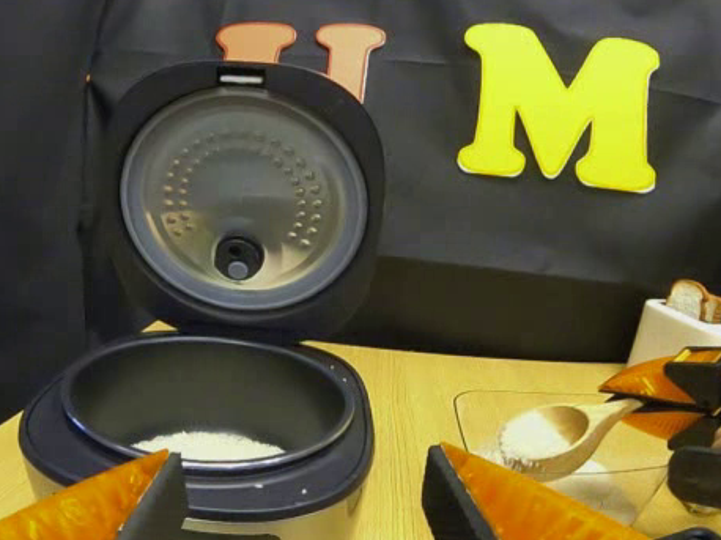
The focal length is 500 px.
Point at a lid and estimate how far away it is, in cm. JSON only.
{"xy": [246, 147], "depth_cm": 35.3}
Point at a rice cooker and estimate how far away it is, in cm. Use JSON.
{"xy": [238, 222], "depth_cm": 38.1}
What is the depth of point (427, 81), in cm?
77.3
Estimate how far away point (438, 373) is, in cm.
72.6
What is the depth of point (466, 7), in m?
0.728
